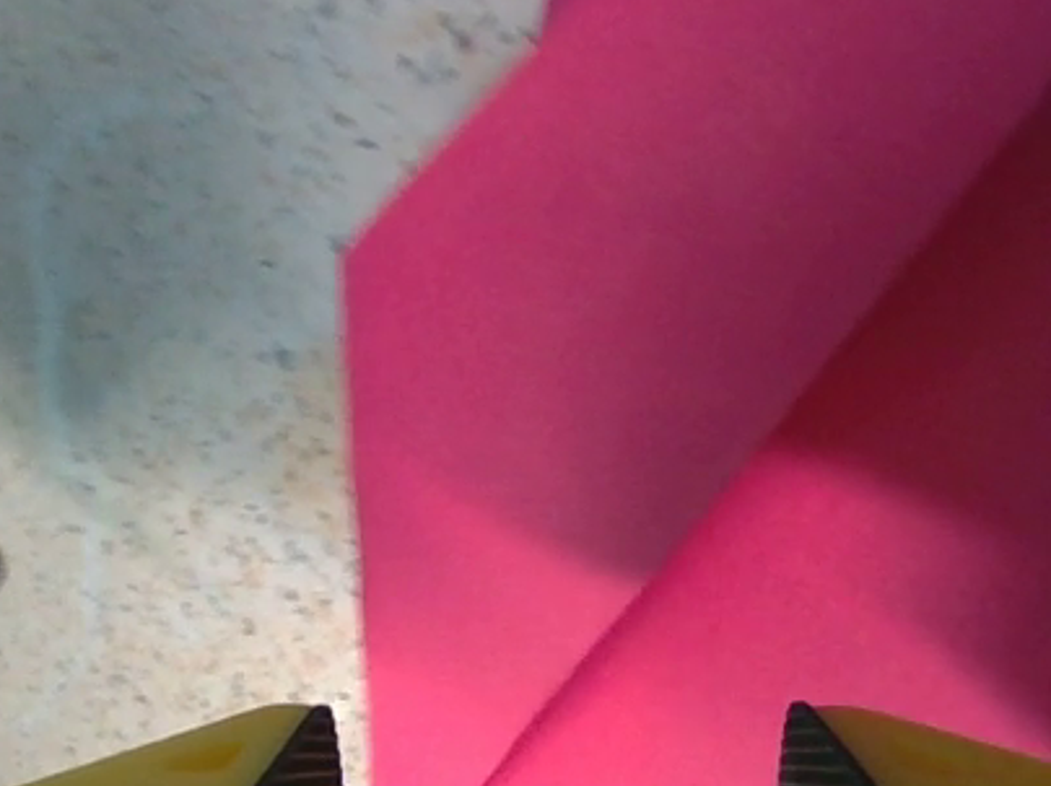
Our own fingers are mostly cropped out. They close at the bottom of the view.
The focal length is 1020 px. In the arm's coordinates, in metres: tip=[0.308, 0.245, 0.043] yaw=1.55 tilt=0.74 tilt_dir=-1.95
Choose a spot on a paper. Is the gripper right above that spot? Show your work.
Paper: at (637, 263)
Spot straight below the gripper: (758, 620)
Offset right in the image ~ -0.013 m
Offset up in the image ~ 0.042 m
Image right, in the arm's axes = (cos(yaw), sin(yaw)) = (cos(1.55), sin(1.55)) = (0.021, 1.000)
Image up, in the arm's axes = (-sin(yaw), cos(yaw)) = (-1.000, 0.021)
Move = offset right * image right + offset up * image up = -0.013 * (0.021, 1.000) + 0.042 * (-1.000, 0.021) = (-0.042, -0.012) m
Goal = tip + move = (0.308, 0.245) + (-0.042, -0.012) = (0.266, 0.233) m
Distance to move = sqrt((-0.042)**2 + (-0.012)**2) = 0.044 m
Lined up (within 0.02 m)? 0.044 >= 0.02, so no
